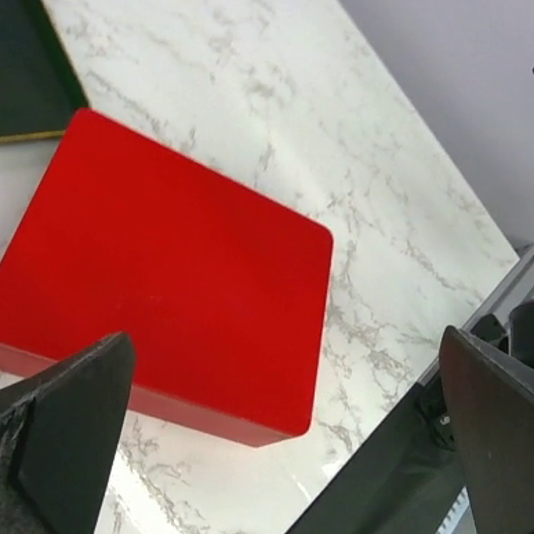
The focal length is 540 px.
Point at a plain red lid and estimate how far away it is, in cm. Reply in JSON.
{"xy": [138, 242], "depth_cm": 39.9}
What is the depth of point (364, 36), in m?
0.840
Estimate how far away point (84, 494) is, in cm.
11.4
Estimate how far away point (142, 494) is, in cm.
40.0
